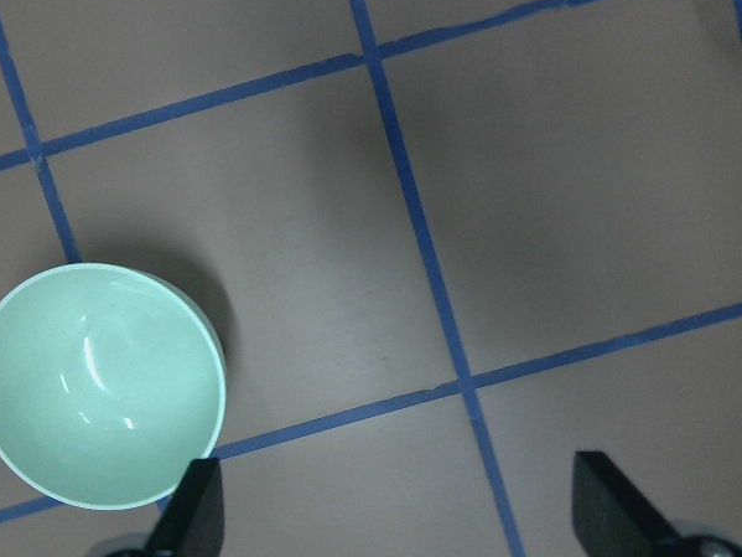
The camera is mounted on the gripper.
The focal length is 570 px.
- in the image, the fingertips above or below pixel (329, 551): above
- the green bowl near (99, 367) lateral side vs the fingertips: left
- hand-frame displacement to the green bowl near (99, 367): left by 184 mm, down by 41 mm, forward by 226 mm
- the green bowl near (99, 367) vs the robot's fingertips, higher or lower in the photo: higher
